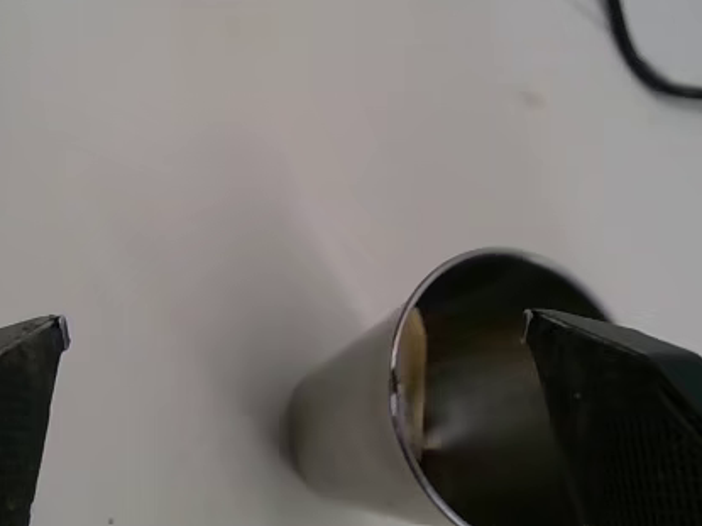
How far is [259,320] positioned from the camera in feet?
0.62

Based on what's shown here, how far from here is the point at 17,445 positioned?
0.257 feet

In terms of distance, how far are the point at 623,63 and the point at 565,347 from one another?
0.27m

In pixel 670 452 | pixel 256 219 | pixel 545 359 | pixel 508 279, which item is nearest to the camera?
pixel 670 452

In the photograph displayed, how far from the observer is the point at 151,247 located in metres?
0.18

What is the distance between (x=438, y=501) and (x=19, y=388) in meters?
0.08

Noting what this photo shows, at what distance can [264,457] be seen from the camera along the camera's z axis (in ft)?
0.57

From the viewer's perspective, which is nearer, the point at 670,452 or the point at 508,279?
the point at 670,452

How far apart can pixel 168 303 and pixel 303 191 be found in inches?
2.30

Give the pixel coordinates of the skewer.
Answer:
(410, 366)

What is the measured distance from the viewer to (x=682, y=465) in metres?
0.07

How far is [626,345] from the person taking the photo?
0.08 meters

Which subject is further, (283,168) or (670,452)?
(283,168)

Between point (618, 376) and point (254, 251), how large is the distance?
0.13m

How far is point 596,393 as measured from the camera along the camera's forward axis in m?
0.09

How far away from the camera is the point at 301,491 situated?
175 mm

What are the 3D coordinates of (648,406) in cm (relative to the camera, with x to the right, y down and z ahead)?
(3.2, 1.6, 7.6)

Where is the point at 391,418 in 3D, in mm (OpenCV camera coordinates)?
(8, 30, 129)
